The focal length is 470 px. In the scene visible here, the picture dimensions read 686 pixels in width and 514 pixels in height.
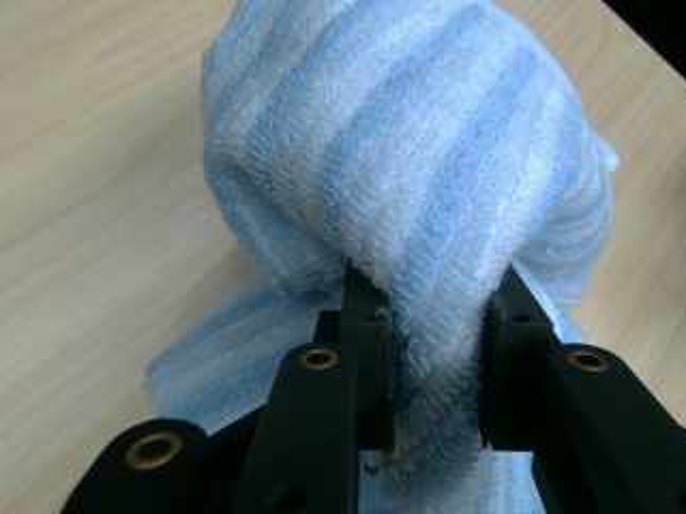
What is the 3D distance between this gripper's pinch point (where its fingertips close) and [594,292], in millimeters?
187

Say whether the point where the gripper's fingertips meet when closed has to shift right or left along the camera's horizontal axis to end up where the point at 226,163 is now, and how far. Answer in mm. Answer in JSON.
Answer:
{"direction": "left", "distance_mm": 45}

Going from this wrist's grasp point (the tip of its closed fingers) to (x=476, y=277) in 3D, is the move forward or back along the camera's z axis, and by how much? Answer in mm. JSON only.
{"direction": "back", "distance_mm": 31}

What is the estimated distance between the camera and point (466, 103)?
0.299ft

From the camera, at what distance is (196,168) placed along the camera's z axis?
0.746 feet

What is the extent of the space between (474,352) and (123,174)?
19.2 centimetres

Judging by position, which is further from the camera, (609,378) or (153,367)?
(153,367)

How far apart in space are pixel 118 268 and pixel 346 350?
16.2cm

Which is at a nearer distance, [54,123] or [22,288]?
[22,288]

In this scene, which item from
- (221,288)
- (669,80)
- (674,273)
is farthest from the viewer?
(669,80)

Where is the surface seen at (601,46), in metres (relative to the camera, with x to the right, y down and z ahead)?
(0.191, -0.156, 0.326)

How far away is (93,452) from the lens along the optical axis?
0.597ft

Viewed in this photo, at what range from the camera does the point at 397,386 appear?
0.288 feet

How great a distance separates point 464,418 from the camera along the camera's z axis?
0.084m

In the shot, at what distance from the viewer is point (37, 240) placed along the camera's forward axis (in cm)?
20.3

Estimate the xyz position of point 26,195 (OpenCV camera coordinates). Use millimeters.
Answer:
(-133, -26, 208)

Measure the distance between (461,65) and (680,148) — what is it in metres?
0.304

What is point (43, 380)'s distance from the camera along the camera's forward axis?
0.613ft

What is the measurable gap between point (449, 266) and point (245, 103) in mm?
54

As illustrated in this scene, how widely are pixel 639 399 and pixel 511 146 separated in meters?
0.051

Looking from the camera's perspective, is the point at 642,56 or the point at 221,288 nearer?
the point at 221,288

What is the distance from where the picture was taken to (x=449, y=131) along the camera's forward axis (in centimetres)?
8.8

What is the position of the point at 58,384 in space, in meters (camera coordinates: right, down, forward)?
(-0.108, 0.049, 0.187)

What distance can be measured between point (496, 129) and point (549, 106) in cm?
1.6

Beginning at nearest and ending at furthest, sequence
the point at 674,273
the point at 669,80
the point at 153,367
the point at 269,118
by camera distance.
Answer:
the point at 269,118
the point at 153,367
the point at 674,273
the point at 669,80

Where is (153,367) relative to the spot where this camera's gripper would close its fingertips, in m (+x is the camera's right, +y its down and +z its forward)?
(-0.094, 0.036, 0.078)

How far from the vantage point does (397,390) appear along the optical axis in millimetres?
88
